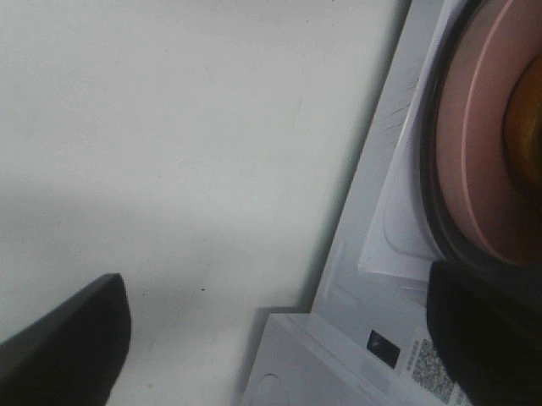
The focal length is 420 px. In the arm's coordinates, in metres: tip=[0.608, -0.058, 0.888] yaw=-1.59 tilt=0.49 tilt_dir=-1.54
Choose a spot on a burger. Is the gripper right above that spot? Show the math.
Burger: pixel (526, 127)
Going straight down, the gripper lands at: (151, 172)
Gap right in the image ≈ 0.243 m
Gap up in the image ≈ 0.014 m
Image right, in the arm's axes = (cos(yaw), sin(yaw)) = (cos(-1.59), sin(-1.59)) = (-0.019, -1.000)
Image up, in the arm's axes = (-sin(yaw), cos(yaw)) = (1.000, -0.019)
Move = gap right * image right + gap up * image up = 0.243 * (-0.019, -1.000) + 0.014 * (1.000, -0.019) = (0.009, -0.243) m
Target = tip + move = (0.608, -0.058) + (0.009, -0.243) = (0.617, -0.301) m
Length of the move = sqrt(0.009^2 + (-0.243)^2) = 0.243 m
Lined up (within 0.02 m)? 0.243 >= 0.02, so no
